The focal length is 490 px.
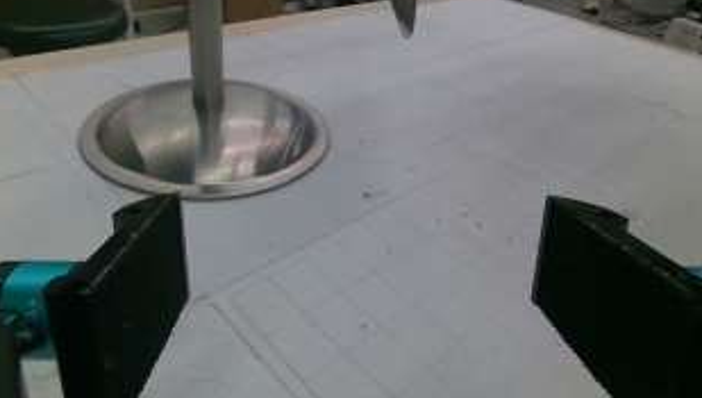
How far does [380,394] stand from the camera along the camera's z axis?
0.565 ft

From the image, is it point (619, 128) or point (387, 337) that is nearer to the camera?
point (387, 337)

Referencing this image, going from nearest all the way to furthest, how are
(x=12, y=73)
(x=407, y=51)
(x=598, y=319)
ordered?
(x=598, y=319) → (x=12, y=73) → (x=407, y=51)

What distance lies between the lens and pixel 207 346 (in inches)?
6.99

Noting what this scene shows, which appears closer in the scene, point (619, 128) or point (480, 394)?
point (480, 394)

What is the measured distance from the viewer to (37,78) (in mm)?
334

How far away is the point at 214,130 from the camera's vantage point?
0.954 feet

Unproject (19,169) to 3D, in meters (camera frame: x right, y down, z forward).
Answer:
(-0.175, -0.016, 0.247)

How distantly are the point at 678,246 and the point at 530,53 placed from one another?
30.0 cm

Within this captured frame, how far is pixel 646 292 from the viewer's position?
7.3cm

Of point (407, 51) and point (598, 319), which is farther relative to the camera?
point (407, 51)

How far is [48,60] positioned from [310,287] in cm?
30.3

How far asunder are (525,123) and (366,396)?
265 mm

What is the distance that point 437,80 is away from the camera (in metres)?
0.42

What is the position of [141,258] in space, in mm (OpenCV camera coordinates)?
(-34, 10, 78)

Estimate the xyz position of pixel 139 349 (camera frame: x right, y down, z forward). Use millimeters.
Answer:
(-34, 24, 76)

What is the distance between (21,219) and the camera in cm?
21.7

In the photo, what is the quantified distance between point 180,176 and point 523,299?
0.575 feet

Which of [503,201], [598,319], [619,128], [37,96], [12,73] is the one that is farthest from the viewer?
[619,128]

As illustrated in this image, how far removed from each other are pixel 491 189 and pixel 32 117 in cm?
28.3

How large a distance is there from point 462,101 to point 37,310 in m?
0.36

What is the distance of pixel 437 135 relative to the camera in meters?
0.34

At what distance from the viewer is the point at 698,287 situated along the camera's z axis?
0.07 meters
